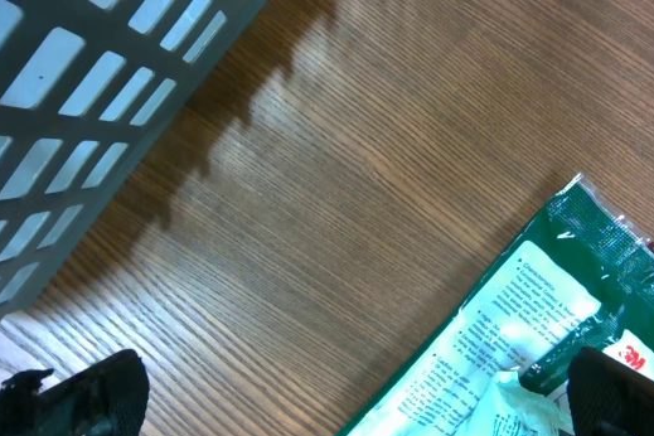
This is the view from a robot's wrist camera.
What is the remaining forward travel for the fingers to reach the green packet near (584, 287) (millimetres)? 113 millimetres more.
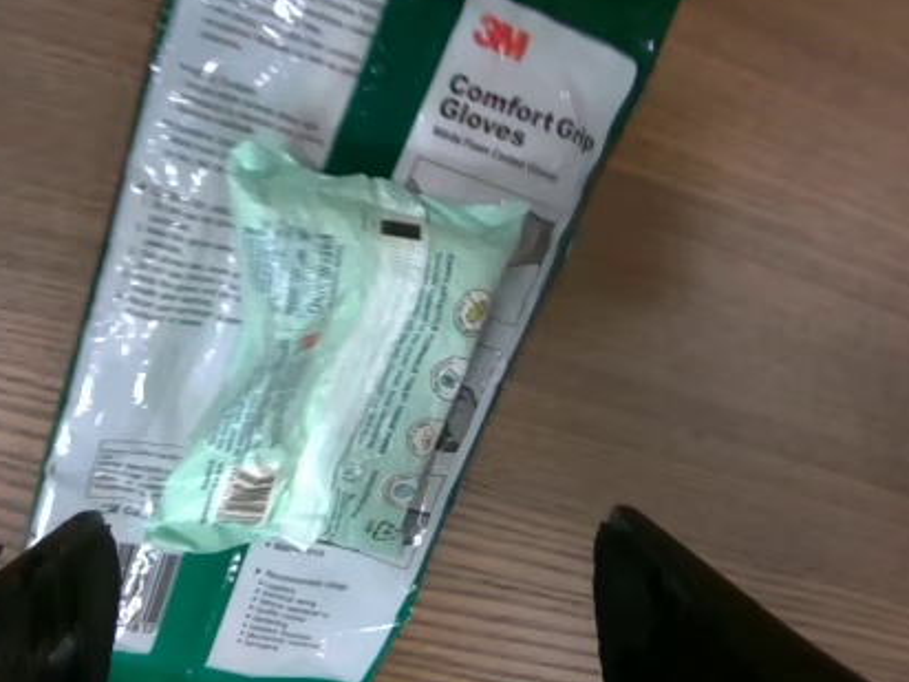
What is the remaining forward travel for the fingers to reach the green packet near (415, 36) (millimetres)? 133 millimetres more.
